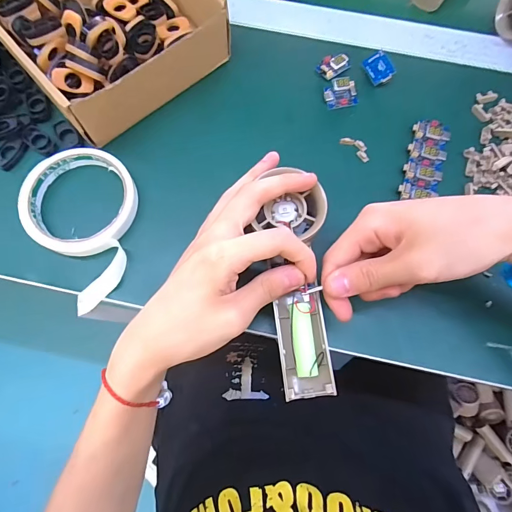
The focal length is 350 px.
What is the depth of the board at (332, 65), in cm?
34.1
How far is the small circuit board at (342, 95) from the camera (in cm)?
33.4
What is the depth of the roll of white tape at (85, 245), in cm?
29.3
